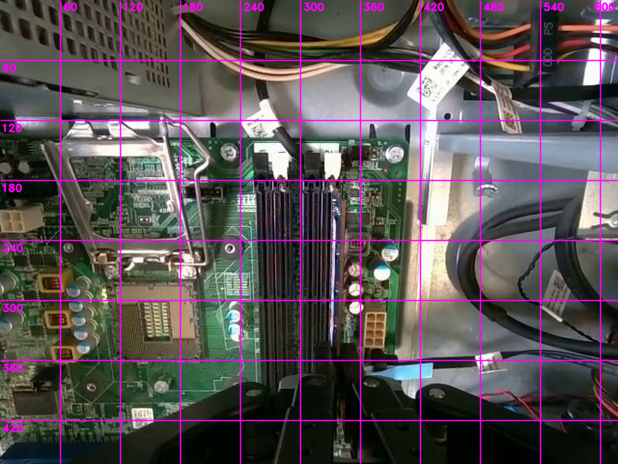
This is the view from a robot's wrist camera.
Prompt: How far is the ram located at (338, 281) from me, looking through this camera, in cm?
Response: Roughly 17.2 cm

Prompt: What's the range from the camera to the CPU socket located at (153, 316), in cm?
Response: Roughly 18.5 cm

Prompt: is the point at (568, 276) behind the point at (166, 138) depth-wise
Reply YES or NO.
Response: YES

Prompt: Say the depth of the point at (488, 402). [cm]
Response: Roughly 9.9 cm

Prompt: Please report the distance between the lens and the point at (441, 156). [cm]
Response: Roughly 17.2 cm

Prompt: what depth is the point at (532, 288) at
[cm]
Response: Roughly 19.9 cm

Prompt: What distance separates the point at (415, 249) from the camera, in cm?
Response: Roughly 19.1 cm

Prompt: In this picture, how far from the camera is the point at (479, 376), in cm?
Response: Roughly 21.4 cm

